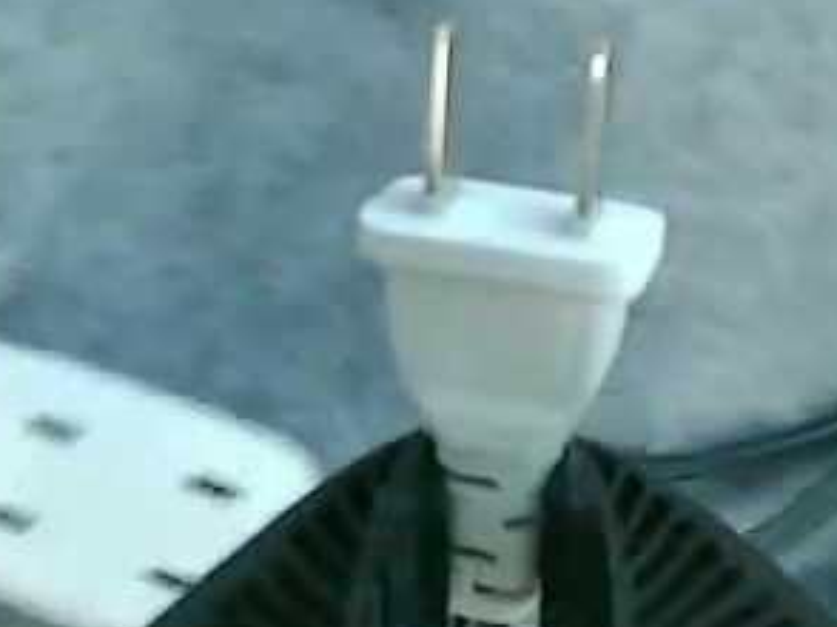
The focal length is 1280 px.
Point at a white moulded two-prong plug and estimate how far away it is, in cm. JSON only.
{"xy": [513, 283], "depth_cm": 11.2}
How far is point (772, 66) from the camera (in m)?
0.21
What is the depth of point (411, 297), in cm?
11.6
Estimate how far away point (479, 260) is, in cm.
11.1
